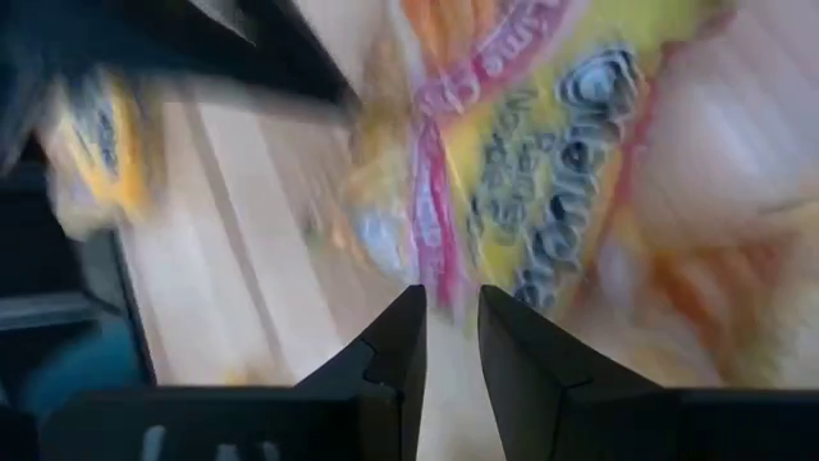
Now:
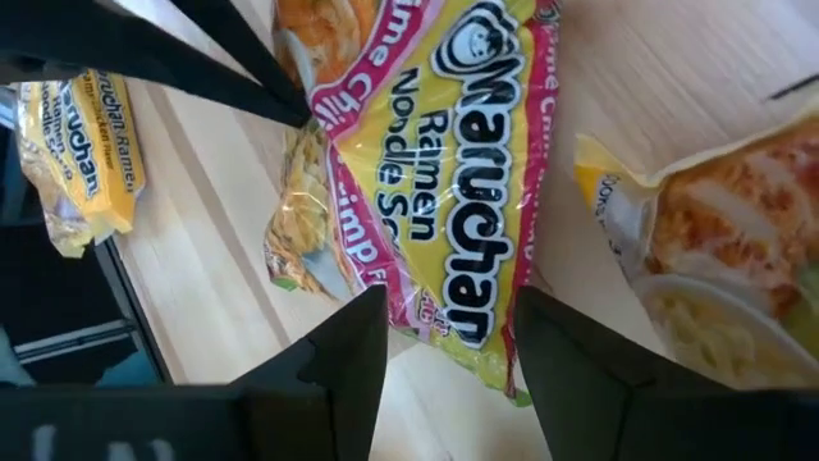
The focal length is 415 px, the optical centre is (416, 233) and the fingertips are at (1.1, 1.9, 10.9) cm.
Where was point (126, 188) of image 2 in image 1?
[143, 182]
